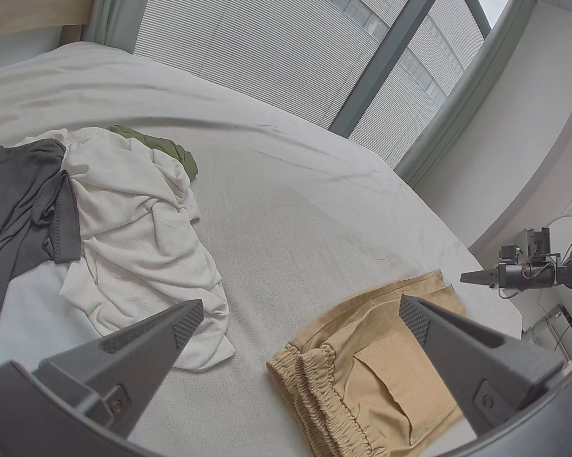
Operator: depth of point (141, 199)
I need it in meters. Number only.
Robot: 0.187
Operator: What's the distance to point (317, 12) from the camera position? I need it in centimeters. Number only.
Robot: 77.6
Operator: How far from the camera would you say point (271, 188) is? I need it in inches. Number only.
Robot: 15.9
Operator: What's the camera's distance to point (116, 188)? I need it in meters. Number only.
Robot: 0.170
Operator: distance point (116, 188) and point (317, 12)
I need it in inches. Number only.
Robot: 52.3
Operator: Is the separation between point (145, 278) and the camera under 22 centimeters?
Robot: Yep
